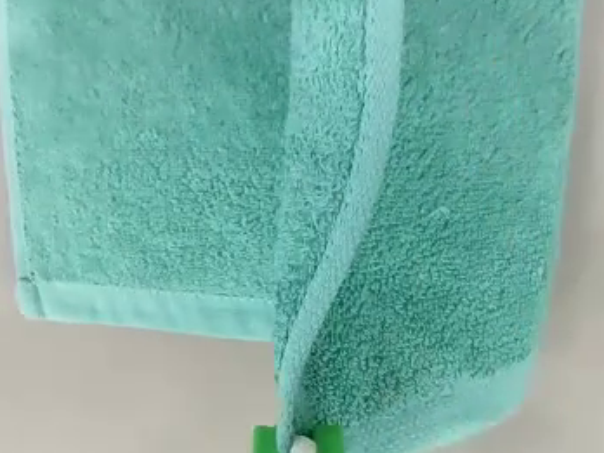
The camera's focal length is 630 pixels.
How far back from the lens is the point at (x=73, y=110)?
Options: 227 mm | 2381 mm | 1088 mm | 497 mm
227 mm
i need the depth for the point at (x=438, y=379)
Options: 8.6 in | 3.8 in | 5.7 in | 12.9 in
8.6 in
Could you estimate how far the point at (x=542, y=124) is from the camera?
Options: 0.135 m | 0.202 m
0.202 m
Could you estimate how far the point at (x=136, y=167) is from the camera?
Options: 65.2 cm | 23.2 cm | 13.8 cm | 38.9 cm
23.2 cm
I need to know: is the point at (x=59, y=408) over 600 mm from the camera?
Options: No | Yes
No
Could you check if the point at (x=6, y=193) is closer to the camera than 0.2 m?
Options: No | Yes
No
